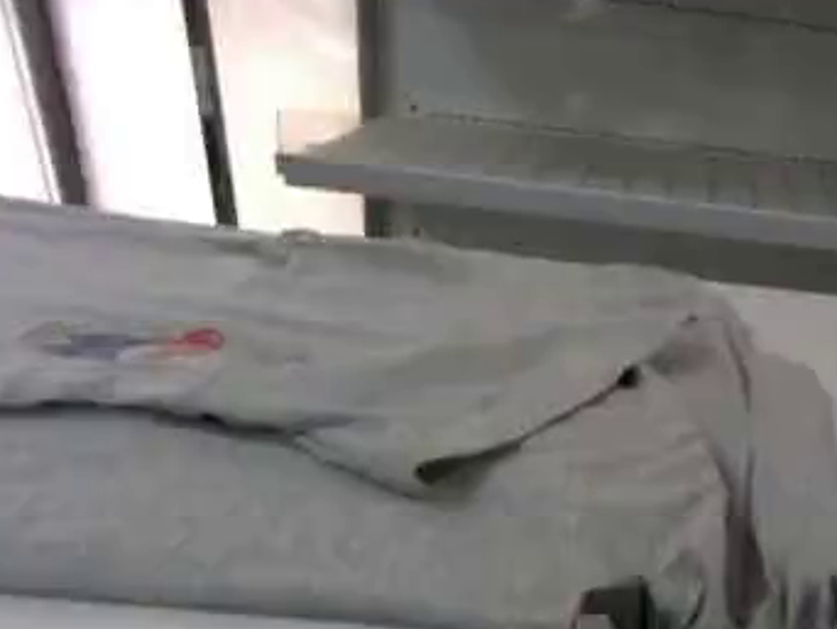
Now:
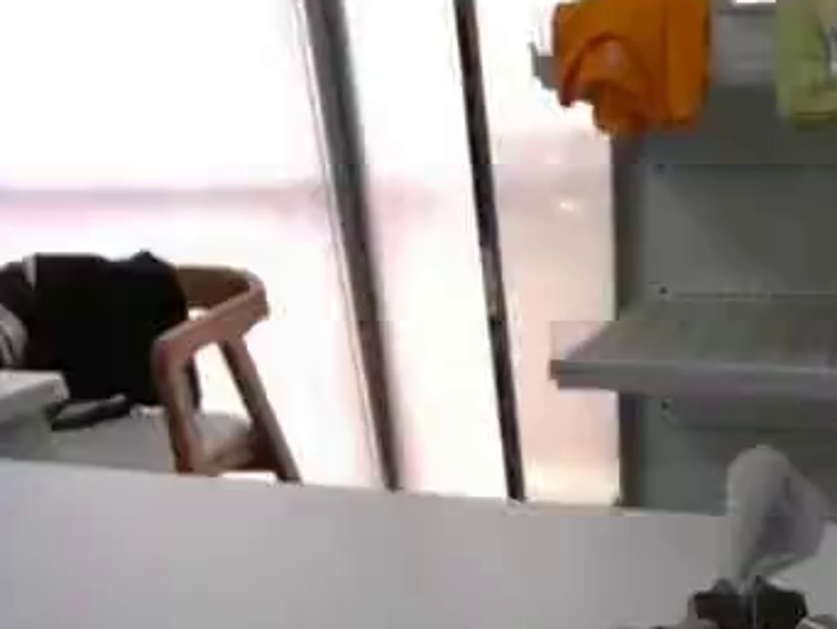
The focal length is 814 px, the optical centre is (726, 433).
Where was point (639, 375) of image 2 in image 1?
[383, 178]
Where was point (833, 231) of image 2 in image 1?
[594, 64]
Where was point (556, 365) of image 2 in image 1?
[285, 159]
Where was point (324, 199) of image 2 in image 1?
out of view
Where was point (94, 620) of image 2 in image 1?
out of view
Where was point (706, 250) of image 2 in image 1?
[463, 69]
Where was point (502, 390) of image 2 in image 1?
[222, 173]
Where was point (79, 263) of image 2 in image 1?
out of view
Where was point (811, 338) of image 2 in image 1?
[562, 163]
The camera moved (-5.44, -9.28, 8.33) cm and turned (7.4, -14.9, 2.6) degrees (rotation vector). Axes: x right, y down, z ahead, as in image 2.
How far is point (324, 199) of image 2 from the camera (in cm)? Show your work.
Match in image 1: out of view, so can't triangulate
Estimated depth ≈ 175.1 cm
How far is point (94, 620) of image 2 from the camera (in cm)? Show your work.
Match in image 1: out of view, so can't triangulate
Estimated depth ≈ 38.6 cm
